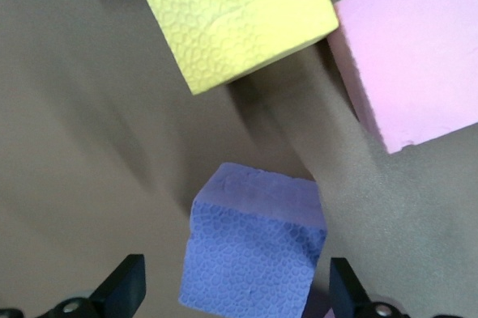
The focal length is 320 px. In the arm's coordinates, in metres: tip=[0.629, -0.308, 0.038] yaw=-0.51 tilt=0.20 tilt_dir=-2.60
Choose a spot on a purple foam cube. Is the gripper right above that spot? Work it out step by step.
Purple foam cube: pixel (253, 260)
Spot straight below the gripper: (238, 273)
Gap right in the picture ≈ 0.010 m
Gap up in the picture ≈ 0.021 m
Picture right, in the arm's axes = (cos(yaw), sin(yaw)) = (cos(-0.51), sin(-0.51)) = (0.873, -0.488)
Picture up, in the arm's axes = (-sin(yaw), cos(yaw)) = (0.488, 0.873)
Move = gap right × picture right + gap up × picture up = 0.010 × (0.873, -0.488) + 0.021 × (0.488, 0.873) = (0.019, 0.013) m
Target = tip + move = (0.629, -0.308) + (0.019, 0.013) = (0.648, -0.295) m
Length of the move = √(0.019² + 0.013²) = 0.023 m
Lined up (within 0.02 m)? 0.023 ≥ 0.02, so no
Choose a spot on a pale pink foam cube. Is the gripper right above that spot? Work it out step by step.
Pale pink foam cube: pixel (429, 54)
Spot straight below the gripper: (238, 273)
Gap right in the picture ≈ 0.075 m
Gap up in the picture ≈ 0.107 m
Picture right, in the arm's axes = (cos(yaw), sin(yaw)) = (cos(-0.51), sin(-0.51)) = (0.873, -0.488)
Picture up, in the arm's axes = (-sin(yaw), cos(yaw)) = (0.488, 0.873)
Move = gap right × picture right + gap up × picture up = 0.075 × (0.873, -0.488) + 0.107 × (0.488, 0.873) = (0.118, 0.057) m
Target = tip + move = (0.629, -0.308) + (0.118, 0.057) = (0.747, -0.251) m
Length of the move = √(0.118² + 0.057²) = 0.131 m
Lined up (within 0.02 m)? 0.131 ≥ 0.02, so no
